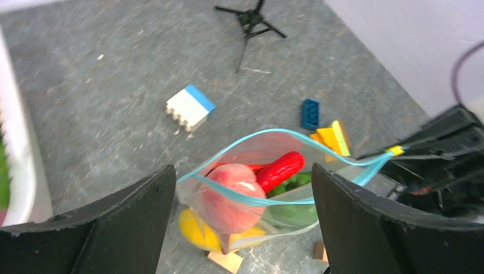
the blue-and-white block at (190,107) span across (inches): 2.7
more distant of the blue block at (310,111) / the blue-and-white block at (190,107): blue block
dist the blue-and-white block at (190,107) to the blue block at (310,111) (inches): 9.9
